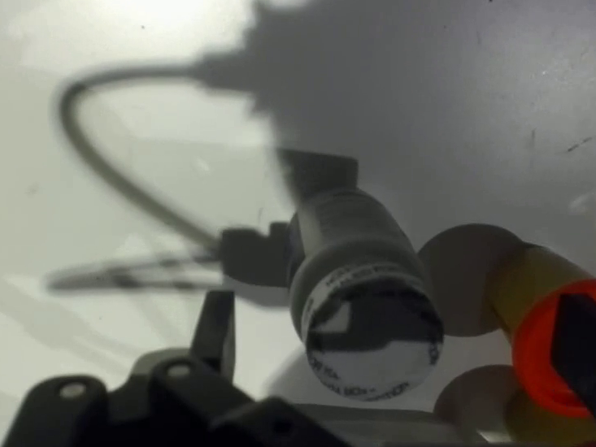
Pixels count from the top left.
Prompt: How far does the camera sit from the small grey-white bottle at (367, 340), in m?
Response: It's 0.169m away.

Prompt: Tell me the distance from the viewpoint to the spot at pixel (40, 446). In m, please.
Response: Around 0.092m.

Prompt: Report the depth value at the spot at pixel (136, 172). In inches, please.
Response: The spot at pixel (136, 172) sits about 9.3in away.

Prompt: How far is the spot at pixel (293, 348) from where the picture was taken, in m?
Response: Somewhere near 0.266m.

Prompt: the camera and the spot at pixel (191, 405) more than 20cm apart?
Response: No.

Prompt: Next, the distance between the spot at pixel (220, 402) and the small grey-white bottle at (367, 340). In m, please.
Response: approx 0.074m

